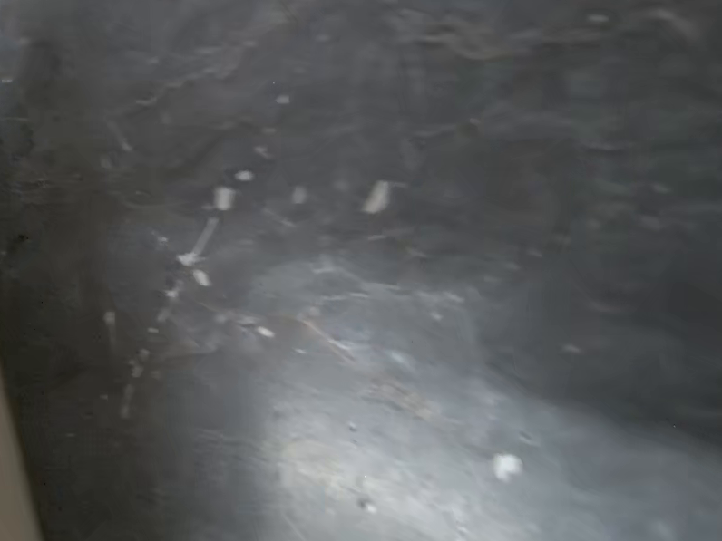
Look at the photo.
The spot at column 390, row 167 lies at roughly 14 centimetres from the camera.
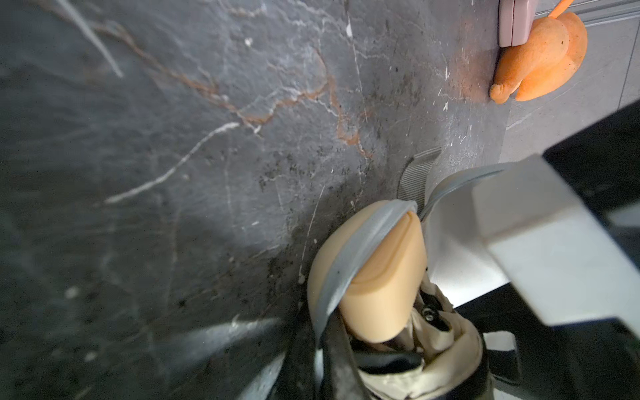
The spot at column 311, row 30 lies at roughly 7 centimetres from the camera.
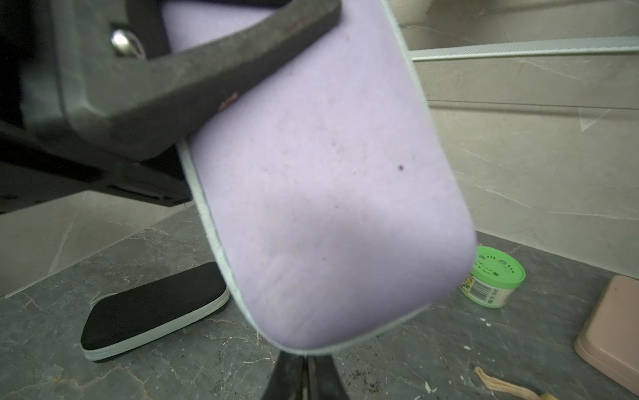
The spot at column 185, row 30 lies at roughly 7 centimetres from the camera.
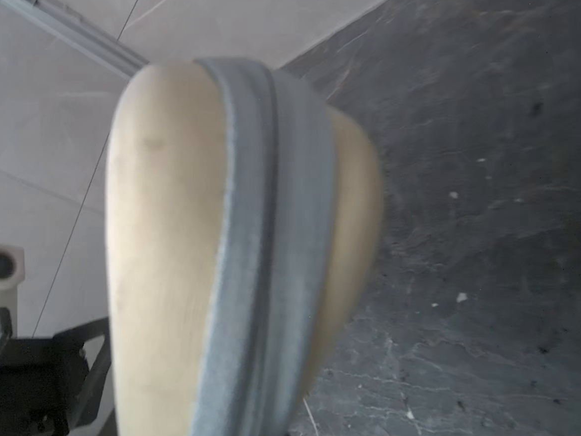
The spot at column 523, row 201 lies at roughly 25 centimetres from the camera.
